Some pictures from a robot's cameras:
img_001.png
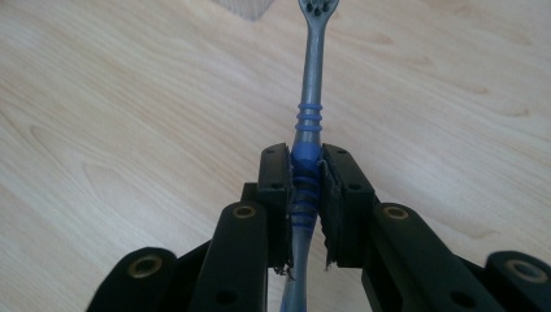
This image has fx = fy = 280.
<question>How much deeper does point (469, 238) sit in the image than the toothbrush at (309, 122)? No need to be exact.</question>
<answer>9cm</answer>
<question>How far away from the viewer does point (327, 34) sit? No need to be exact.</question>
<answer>24cm</answer>
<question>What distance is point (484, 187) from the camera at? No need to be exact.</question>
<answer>20cm</answer>
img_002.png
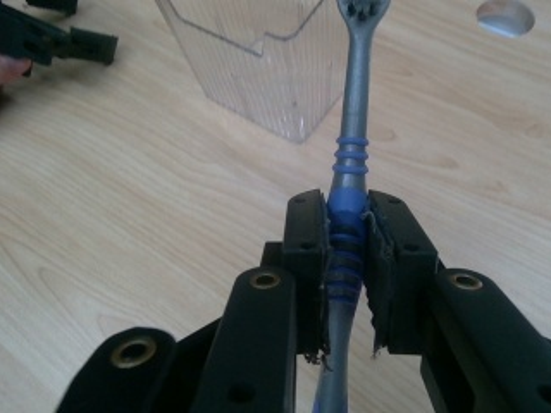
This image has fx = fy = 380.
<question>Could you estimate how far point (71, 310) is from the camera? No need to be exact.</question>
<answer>26cm</answer>
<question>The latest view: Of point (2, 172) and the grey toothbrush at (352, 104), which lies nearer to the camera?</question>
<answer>the grey toothbrush at (352, 104)</answer>
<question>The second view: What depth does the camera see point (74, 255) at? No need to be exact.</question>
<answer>27cm</answer>
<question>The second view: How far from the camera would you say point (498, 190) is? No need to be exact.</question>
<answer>25cm</answer>
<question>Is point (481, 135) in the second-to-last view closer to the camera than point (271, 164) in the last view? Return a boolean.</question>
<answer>true</answer>
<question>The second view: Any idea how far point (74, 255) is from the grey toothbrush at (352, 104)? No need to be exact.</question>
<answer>24cm</answer>
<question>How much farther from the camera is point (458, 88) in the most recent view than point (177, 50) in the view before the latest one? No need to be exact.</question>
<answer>5cm</answer>
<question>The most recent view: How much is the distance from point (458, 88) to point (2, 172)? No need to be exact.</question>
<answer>37cm</answer>
